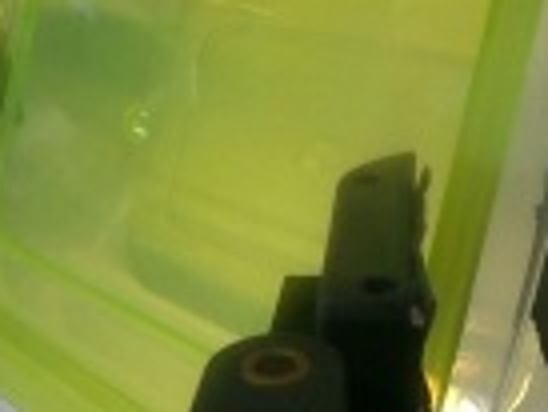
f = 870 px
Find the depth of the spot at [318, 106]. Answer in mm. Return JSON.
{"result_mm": 162}
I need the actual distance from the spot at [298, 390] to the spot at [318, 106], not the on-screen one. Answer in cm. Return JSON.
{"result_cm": 10.2}
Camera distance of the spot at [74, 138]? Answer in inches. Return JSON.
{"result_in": 7.9}
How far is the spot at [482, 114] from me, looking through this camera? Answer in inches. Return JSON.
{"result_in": 3.3}
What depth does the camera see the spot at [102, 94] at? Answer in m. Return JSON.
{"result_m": 0.194}
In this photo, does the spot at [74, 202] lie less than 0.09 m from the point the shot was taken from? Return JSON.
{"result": false}
